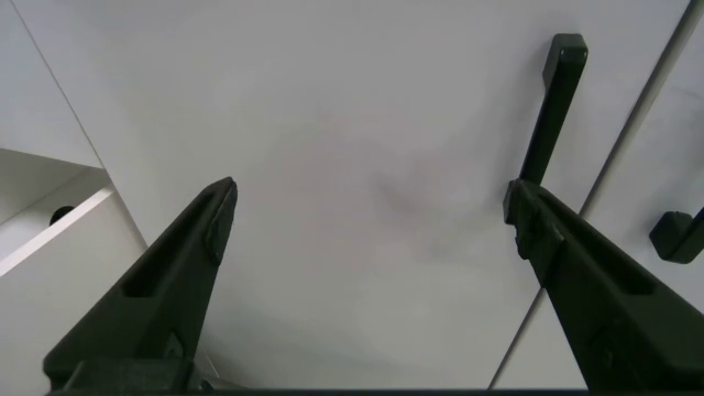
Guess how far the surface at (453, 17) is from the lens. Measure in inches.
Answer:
Looking through the camera, the surface at (453, 17) is about 6.6 inches away.
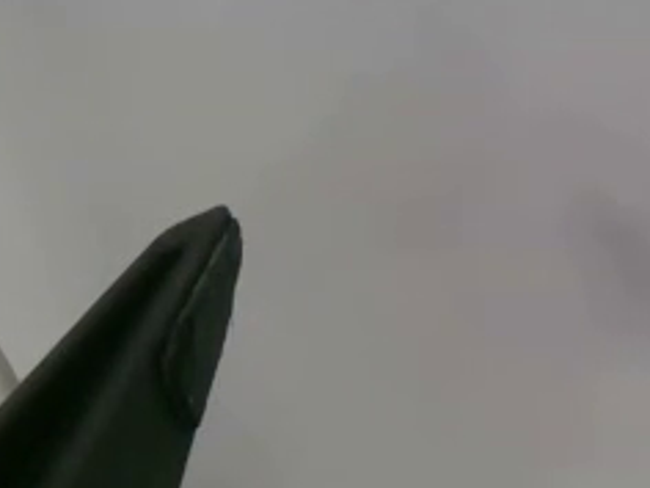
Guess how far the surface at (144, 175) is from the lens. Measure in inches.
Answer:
Looking through the camera, the surface at (144, 175) is about 12.1 inches away.
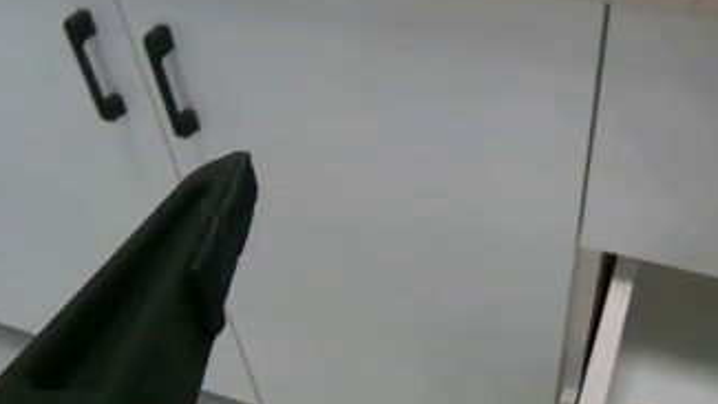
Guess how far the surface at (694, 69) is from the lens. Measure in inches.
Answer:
Looking through the camera, the surface at (694, 69) is about 16.7 inches away.
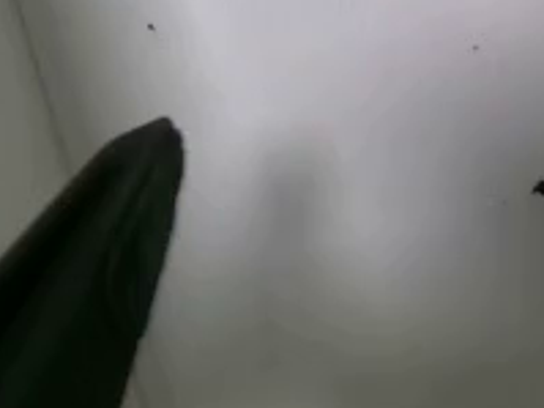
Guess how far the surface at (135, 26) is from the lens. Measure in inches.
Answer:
Looking through the camera, the surface at (135, 26) is about 8.0 inches away.
